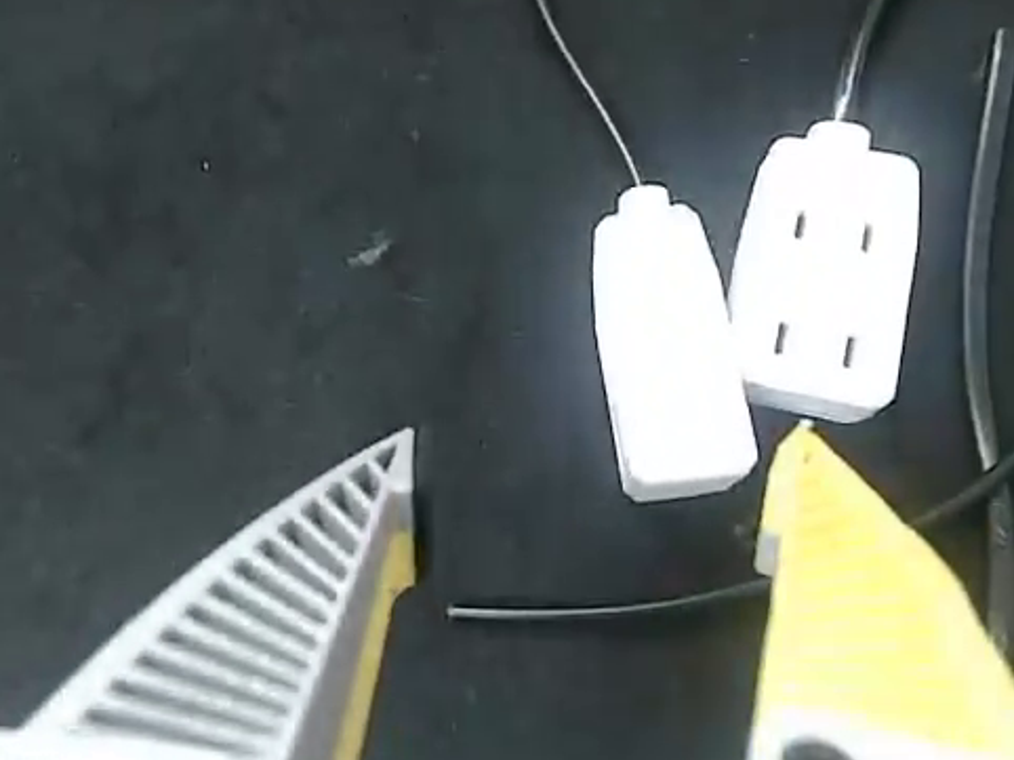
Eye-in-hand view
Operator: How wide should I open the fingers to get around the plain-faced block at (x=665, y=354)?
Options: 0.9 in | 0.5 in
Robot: 0.9 in
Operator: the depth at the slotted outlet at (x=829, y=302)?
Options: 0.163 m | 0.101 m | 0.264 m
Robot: 0.163 m
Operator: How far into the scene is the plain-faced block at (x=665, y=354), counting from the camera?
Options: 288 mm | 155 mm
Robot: 155 mm
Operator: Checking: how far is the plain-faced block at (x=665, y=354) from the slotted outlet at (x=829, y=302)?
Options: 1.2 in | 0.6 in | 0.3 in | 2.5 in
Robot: 1.2 in
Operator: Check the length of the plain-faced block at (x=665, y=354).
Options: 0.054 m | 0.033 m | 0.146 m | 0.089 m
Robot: 0.054 m
